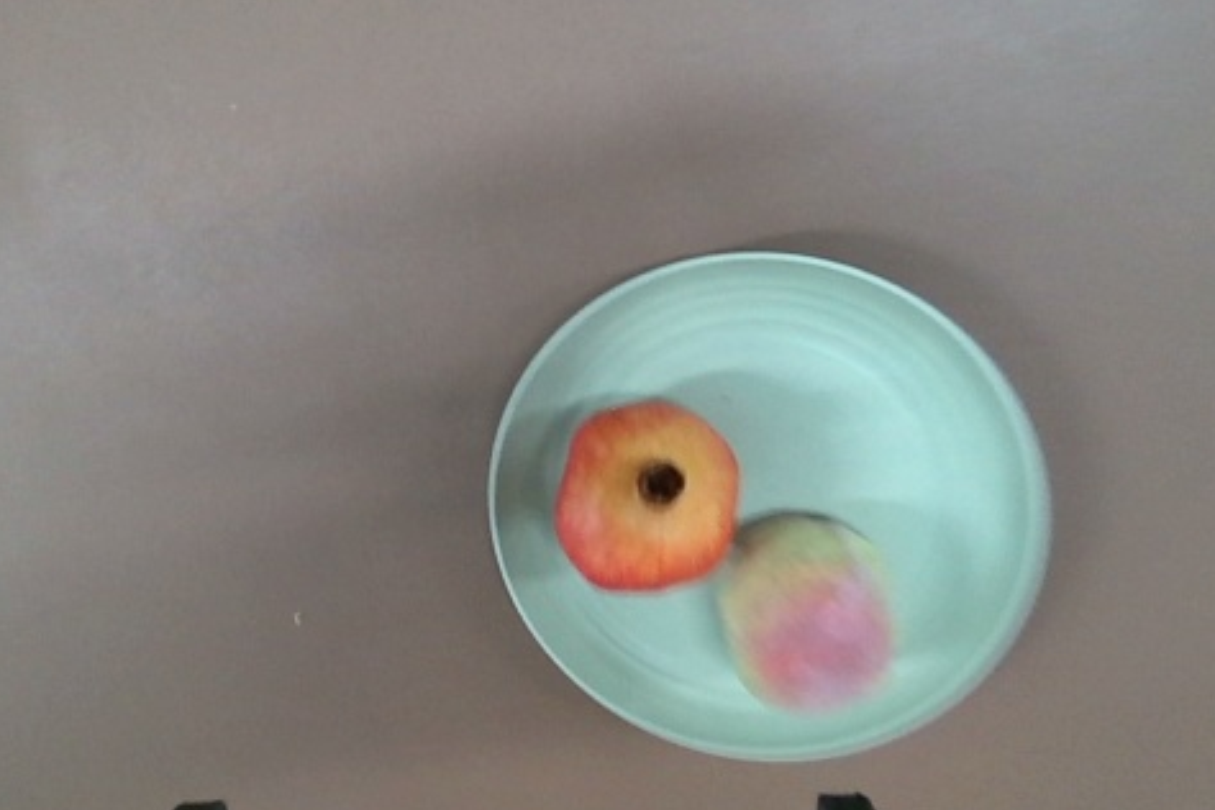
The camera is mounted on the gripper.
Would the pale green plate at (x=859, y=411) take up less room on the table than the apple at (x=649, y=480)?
no

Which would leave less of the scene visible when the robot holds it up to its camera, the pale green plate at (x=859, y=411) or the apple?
the pale green plate

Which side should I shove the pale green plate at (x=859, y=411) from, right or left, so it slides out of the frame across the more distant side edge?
right

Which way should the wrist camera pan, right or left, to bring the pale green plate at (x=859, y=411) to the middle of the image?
right

